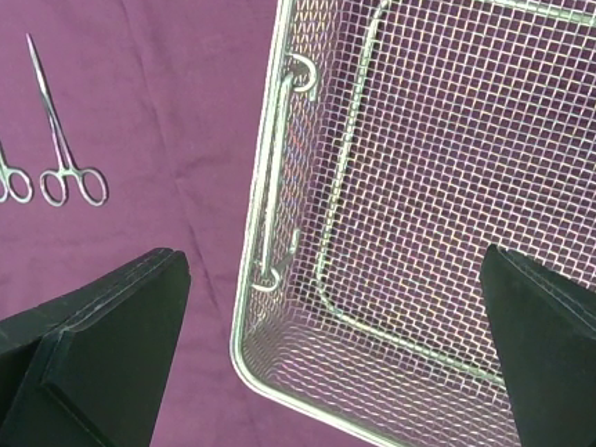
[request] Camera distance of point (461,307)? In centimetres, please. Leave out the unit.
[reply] 32.2
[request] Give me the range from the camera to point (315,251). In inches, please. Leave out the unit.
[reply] 13.7
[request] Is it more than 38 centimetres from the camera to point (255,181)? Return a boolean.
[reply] false
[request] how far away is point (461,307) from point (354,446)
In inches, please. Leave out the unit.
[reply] 5.7
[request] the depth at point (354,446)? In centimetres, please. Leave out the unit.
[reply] 39.9
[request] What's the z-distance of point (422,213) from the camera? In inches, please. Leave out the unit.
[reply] 12.1
